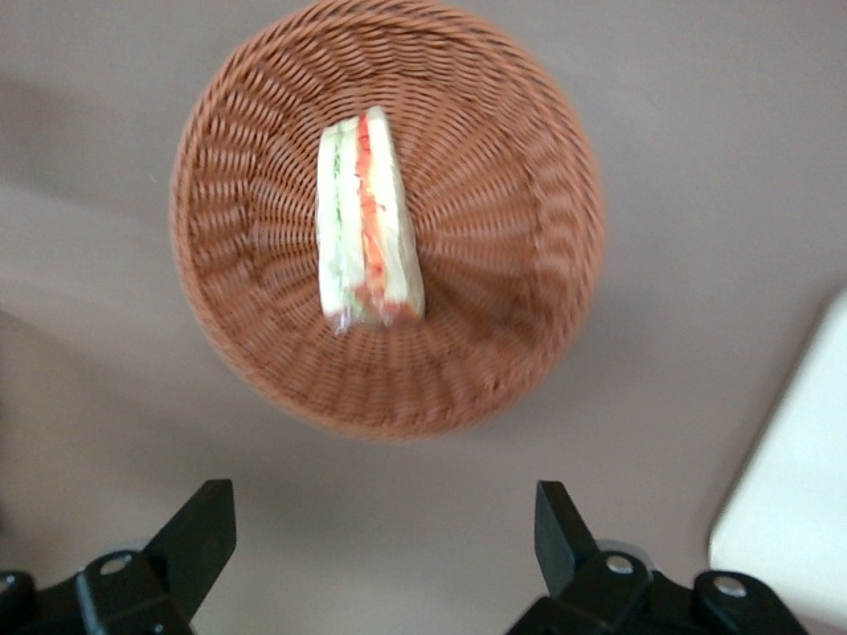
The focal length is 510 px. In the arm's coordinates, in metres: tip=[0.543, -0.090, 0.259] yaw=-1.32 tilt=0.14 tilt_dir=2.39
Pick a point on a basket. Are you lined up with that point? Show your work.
Basket: pixel (503, 265)
Spot straight below the gripper: (447, 316)
Gap right in the image: about 0.041 m
Gap up in the image: about 0.041 m
Image right, in the arm's axes = (cos(yaw), sin(yaw)) = (cos(-1.32), sin(-1.32)) = (0.248, -0.969)
Image up, in the arm's axes = (-sin(yaw), cos(yaw)) = (0.969, 0.248)
Move = gap right * image right + gap up * image up = 0.041 * (0.248, -0.969) + 0.041 * (0.969, 0.248) = (0.050, -0.030) m
Target = tip + move = (0.543, -0.090) + (0.050, -0.030) = (0.593, -0.120) m
Distance to move = sqrt(0.050^2 + (-0.030)^2) = 0.058 m
Lined up (within 0.02 m)? 0.058 >= 0.02, so no
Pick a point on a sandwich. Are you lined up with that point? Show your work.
Sandwich: pixel (368, 218)
Spot straight below the gripper: (447, 316)
Gap right in the image: about -0.040 m
Gap up in the image: about 0.078 m
Image right, in the arm's axes = (cos(yaw), sin(yaw)) = (cos(-1.32), sin(-1.32)) = (0.248, -0.969)
Image up, in the arm's axes = (-sin(yaw), cos(yaw)) = (0.969, 0.248)
Move = gap right * image right + gap up * image up = -0.040 * (0.248, -0.969) + 0.078 * (0.969, 0.248) = (0.066, 0.058) m
Target = tip + move = (0.543, -0.090) + (0.066, 0.058) = (0.609, -0.032) m
Distance to move = sqrt(0.066^2 + 0.058^2) = 0.088 m
Lined up (within 0.02 m)? 0.088 >= 0.02, so no
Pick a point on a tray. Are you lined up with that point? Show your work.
Tray: pixel (796, 503)
Spot straight below the gripper: (447, 316)
Gap right in the image: about 0.281 m
Gap up in the image: about -0.152 m
Image right, in the arm's axes = (cos(yaw), sin(yaw)) = (cos(-1.32), sin(-1.32)) = (0.248, -0.969)
Image up, in the arm's axes = (-sin(yaw), cos(yaw)) = (0.969, 0.248)
Move = gap right * image right + gap up * image up = 0.281 * (0.248, -0.969) + (-0.152) * (0.969, 0.248) = (-0.078, -0.310) m
Target = tip + move = (0.543, -0.090) + (-0.078, -0.310) = (0.465, -0.400) m
Distance to move = sqrt((-0.078)^2 + (-0.310)^2) = 0.320 m
Lined up (within 0.02 m)? 0.320 >= 0.02, so no
